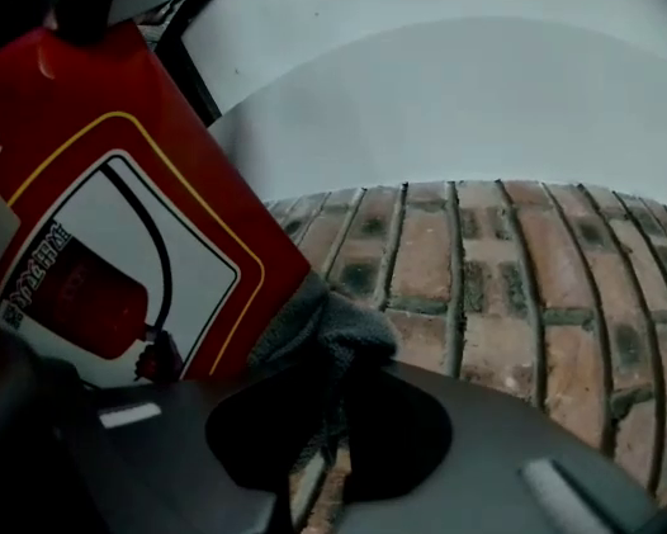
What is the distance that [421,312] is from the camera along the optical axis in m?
0.132

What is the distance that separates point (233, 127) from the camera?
0.258 metres

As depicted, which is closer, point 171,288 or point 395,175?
point 171,288

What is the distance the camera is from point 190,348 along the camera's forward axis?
0.069 metres

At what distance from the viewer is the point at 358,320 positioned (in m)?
0.104

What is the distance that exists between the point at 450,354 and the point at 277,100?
1.098 feet

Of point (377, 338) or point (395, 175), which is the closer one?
point (377, 338)

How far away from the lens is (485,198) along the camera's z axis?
17.0cm

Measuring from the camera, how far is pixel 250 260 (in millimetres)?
76

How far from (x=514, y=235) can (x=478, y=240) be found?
1.40 inches

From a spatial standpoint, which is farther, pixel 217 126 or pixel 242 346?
pixel 217 126

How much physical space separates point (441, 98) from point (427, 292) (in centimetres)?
20.1

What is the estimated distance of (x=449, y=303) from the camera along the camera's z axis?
127mm

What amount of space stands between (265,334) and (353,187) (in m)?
0.246

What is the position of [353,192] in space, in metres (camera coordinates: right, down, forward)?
(0.029, -0.111, 0.273)

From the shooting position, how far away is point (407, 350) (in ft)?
0.394

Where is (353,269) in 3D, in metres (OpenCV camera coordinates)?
(0.019, 0.002, 0.183)
